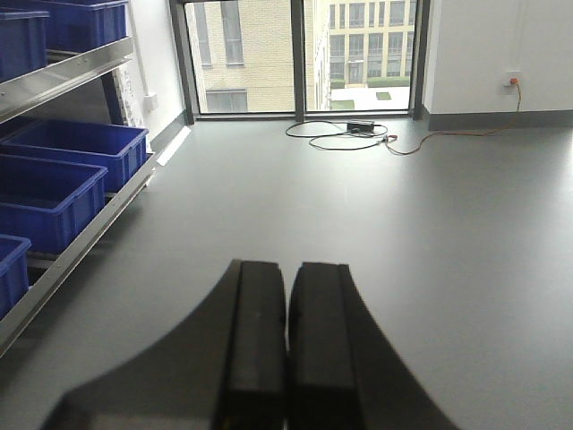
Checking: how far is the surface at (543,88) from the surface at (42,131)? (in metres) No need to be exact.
2.6 m
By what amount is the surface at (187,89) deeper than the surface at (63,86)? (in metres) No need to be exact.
1.6 m
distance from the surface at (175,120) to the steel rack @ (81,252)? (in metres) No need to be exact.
1.6 m
